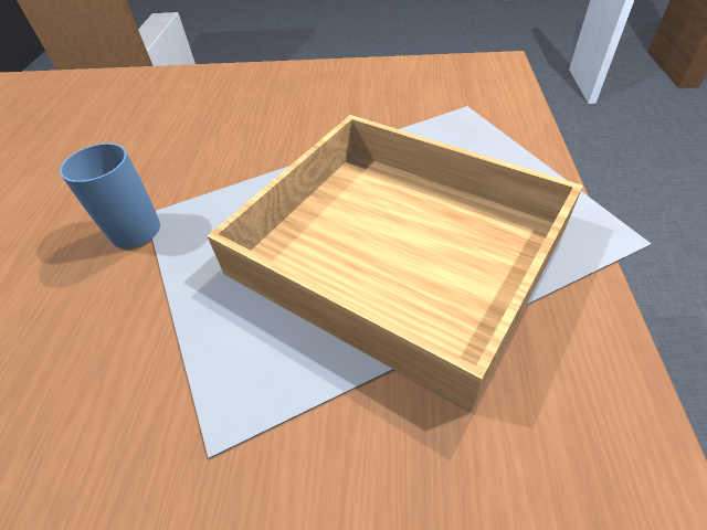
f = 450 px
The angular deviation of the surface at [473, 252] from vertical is 90 degrees.
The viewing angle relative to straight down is 41 degrees.
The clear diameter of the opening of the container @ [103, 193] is 4.8cm.
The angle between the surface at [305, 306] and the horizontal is 90 degrees.
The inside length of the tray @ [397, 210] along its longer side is 20.7cm.
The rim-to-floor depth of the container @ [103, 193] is 7.3cm.
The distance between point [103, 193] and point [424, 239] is 25.9cm.
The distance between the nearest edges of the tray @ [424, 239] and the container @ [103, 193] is 8.6cm.
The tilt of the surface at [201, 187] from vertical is 89 degrees.
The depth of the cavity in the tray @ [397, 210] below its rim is 4.0cm.
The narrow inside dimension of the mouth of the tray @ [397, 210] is 18.0cm.
